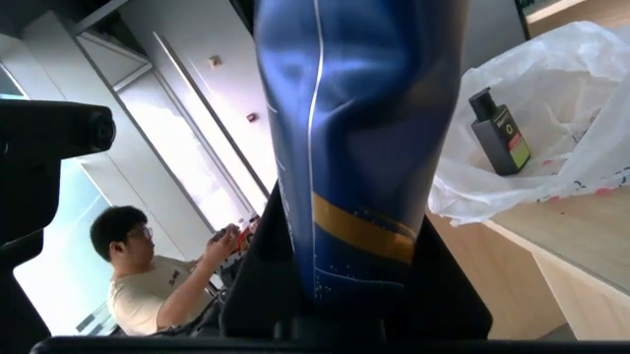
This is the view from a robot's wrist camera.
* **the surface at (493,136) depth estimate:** 50.1 centimeters
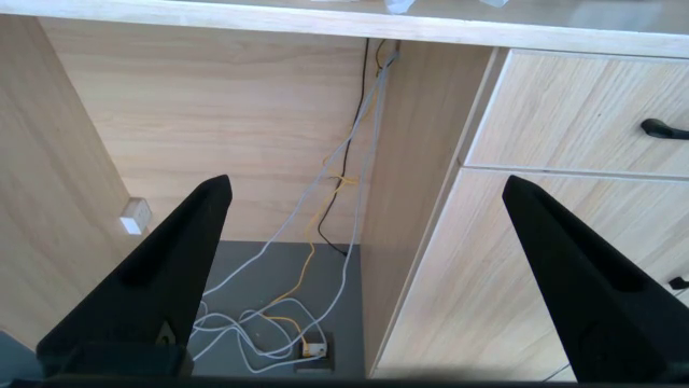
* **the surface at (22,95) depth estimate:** 71.0 centimeters
